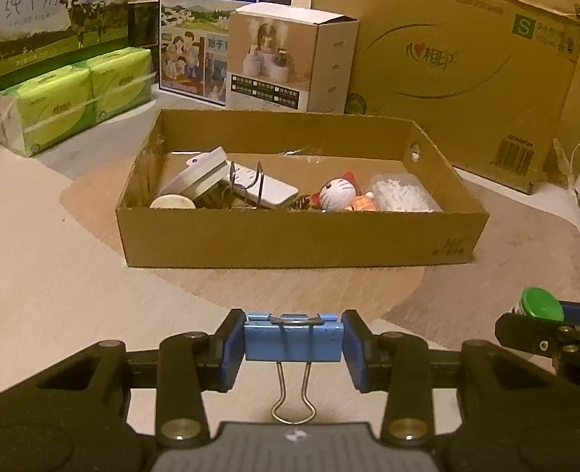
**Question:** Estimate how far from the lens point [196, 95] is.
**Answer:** Approx. 65cm.

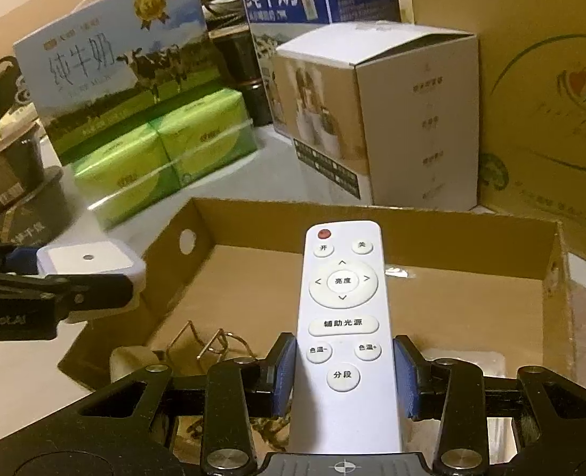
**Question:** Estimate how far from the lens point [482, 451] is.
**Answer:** Approx. 6cm.

